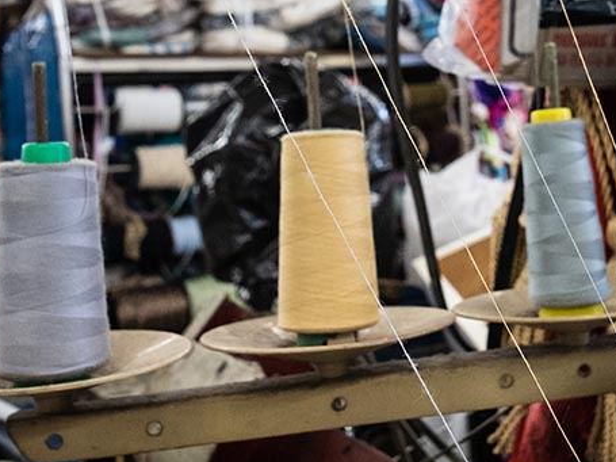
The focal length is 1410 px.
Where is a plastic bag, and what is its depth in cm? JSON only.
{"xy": [255, 168], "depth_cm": 201.7}
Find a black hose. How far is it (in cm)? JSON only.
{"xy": [398, 68], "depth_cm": 120.2}
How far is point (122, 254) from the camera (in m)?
2.77
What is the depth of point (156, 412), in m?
0.93
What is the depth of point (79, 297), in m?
0.92
